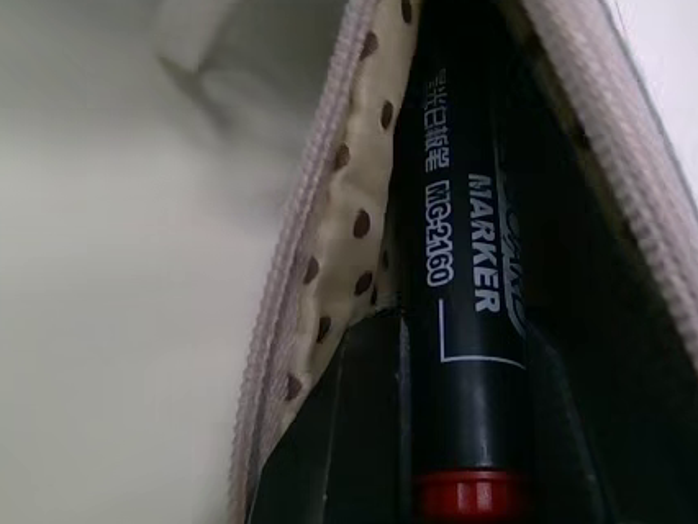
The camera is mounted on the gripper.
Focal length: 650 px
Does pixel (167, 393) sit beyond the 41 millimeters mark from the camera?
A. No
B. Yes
B. Yes
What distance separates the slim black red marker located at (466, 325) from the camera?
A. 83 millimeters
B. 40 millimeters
A. 83 millimeters
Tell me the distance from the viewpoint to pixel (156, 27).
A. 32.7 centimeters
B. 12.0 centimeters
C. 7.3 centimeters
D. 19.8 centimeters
B. 12.0 centimeters
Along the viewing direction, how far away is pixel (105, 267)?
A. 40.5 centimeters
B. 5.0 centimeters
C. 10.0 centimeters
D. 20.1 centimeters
C. 10.0 centimeters
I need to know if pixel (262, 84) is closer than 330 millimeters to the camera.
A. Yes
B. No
A. Yes
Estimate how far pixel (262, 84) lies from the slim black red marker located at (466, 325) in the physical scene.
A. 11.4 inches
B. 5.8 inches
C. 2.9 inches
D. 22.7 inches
C. 2.9 inches
